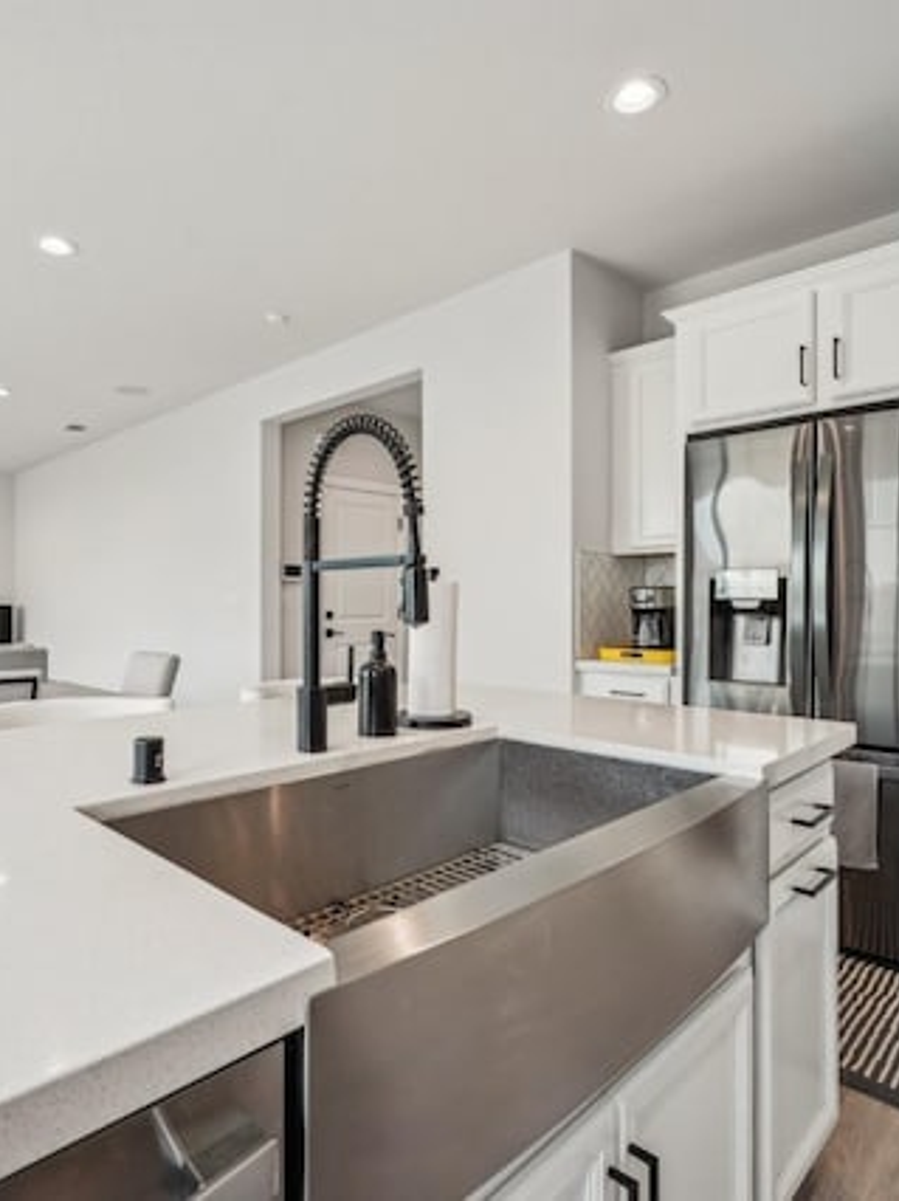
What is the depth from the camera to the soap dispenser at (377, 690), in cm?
131.1
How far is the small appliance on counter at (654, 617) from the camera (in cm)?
333.4
